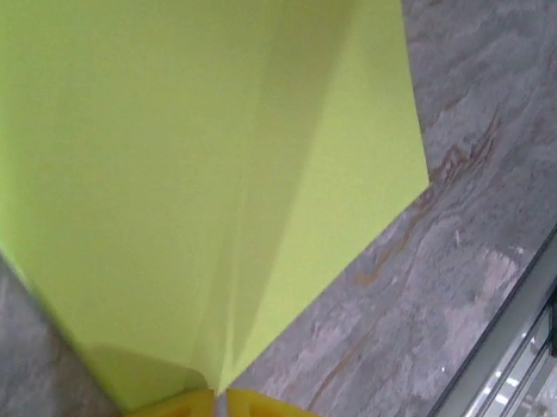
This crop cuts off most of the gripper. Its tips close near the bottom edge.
How far away from the fingertips is the paper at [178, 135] in cm? A rough figure will do. Spell it out. -> six centimetres
